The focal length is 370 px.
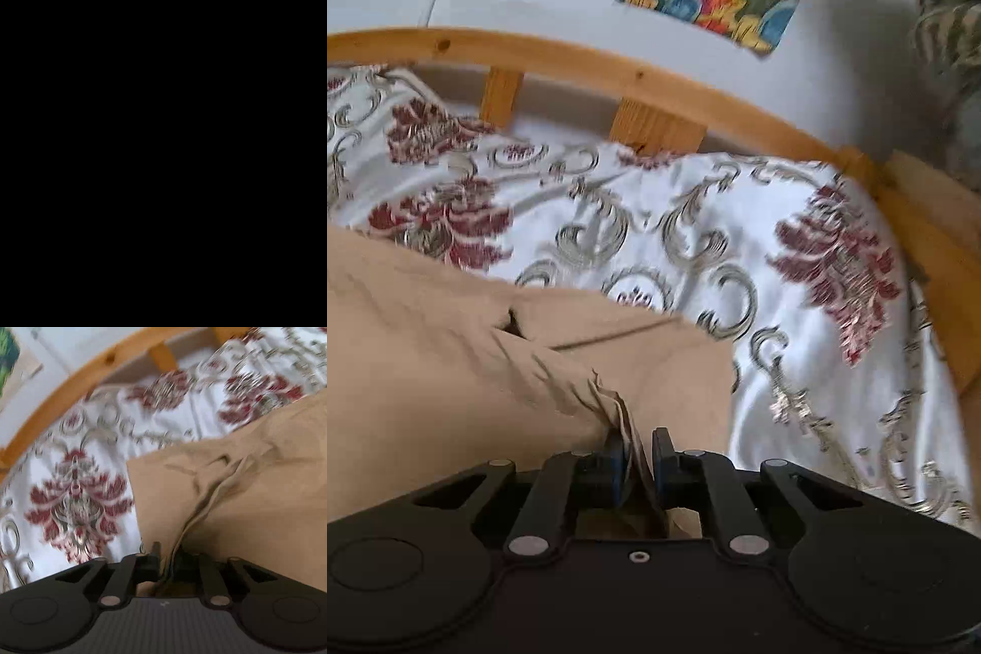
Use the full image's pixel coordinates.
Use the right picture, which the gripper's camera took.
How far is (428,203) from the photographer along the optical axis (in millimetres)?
294

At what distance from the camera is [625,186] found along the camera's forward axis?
361 millimetres

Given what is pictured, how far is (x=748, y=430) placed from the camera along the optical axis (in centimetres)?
21.4

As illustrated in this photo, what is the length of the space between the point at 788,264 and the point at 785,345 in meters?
0.077

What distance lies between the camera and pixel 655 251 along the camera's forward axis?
1.029 ft

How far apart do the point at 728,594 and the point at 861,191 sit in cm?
45.1

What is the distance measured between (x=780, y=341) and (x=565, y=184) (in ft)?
0.818

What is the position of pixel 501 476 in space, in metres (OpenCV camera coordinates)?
(-0.035, 0.034, 0.077)

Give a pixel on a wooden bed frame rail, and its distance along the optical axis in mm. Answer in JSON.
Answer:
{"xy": [586, 66], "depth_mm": 392}

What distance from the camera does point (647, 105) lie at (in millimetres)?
428

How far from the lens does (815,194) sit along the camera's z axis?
0.351 metres

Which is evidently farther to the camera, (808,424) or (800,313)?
(800,313)

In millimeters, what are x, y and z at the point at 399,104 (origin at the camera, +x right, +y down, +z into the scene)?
(-337, -308, 355)

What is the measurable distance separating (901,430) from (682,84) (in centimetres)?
45.5

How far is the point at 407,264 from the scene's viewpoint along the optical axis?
0.204 metres

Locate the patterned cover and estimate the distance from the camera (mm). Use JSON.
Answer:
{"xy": [812, 282], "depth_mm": 289}

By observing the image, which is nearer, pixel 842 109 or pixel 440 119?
pixel 440 119

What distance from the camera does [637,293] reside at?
29.0 cm

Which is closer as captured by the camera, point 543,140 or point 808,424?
point 808,424
